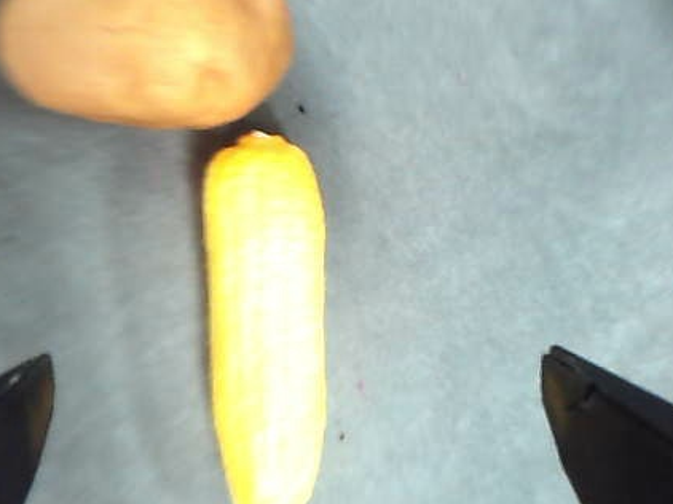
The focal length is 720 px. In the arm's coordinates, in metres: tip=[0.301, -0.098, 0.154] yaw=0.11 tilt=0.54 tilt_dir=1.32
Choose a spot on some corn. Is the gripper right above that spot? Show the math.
Corn: at (265, 324)
Spot straight below the gripper: (233, 356)
Gap right in the image ≈ 0.010 m
Gap up in the image ≈ 0.011 m
Image right, in the arm's axes = (cos(yaw), sin(yaw)) = (cos(0.11), sin(0.11)) = (0.994, 0.110)
Image up, in the arm's axes = (-sin(yaw), cos(yaw)) = (-0.110, 0.994)
Move = gap right · image right + gap up · image up = 0.010 · (0.994, 0.110) + 0.011 · (-0.110, 0.994) = (0.009, 0.012) m
Goal = tip + move = (0.301, -0.098) + (0.009, 0.012) = (0.310, -0.086) m
Distance to move = √(0.009² + 0.012²) = 0.015 m
Lined up (within 0.02 m)? 0.015 < 0.02, so yes
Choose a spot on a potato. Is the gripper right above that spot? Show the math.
Potato: at (142, 35)
Spot straight below the gripper: (233, 356)
Gap right in the image ≈ -0.030 m
Gap up in the image ≈ 0.098 m
Image right, in the arm's axes = (cos(yaw), sin(yaw)) = (cos(0.11), sin(0.11)) = (0.994, 0.110)
Image up, in the arm's axes = (-sin(yaw), cos(yaw)) = (-0.110, 0.994)
Move = gap right · image right + gap up · image up = -0.030 · (0.994, 0.110) + 0.098 · (-0.110, 0.994) = (-0.041, 0.094) m
Goal = tip + move = (0.301, -0.098) + (-0.041, 0.094) = (0.260, -0.004) m
Distance to move = √((-0.041)² + 0.094²) = 0.103 m
Lined up (within 0.02 m)? 0.103 ≥ 0.02, so no
